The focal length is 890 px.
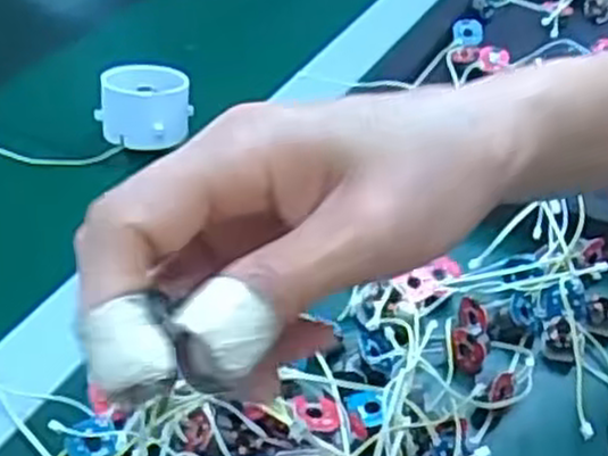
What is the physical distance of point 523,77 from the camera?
0.256 metres

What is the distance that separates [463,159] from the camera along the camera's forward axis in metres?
0.219

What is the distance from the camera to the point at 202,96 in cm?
157.7

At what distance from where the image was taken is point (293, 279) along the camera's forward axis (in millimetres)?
212

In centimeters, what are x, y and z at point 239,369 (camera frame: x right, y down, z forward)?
(-1.5, 3.2, 20.6)

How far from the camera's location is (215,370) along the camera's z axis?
203mm

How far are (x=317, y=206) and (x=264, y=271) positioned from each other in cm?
2.1

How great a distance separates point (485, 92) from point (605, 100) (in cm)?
4.9

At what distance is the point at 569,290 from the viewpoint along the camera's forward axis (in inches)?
16.37

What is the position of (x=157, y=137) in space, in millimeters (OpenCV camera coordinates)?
(-85, -53, 522)

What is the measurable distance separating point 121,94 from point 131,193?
32.5cm

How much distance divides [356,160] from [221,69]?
139.7cm

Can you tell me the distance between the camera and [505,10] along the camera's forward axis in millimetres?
634

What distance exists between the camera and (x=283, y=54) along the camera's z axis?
1.681 meters

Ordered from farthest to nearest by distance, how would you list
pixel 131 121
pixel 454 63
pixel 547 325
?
1. pixel 454 63
2. pixel 131 121
3. pixel 547 325

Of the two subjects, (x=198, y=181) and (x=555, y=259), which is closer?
(x=198, y=181)

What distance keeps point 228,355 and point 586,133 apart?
13.2 cm

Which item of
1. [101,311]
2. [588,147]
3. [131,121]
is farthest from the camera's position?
[131,121]

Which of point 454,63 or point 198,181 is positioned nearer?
point 198,181

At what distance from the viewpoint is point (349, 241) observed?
209 mm

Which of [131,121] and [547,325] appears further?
[131,121]

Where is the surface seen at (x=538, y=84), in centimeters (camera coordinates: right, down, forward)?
(6.8, -4.1, 25.2)

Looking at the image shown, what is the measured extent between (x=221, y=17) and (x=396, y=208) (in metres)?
1.299
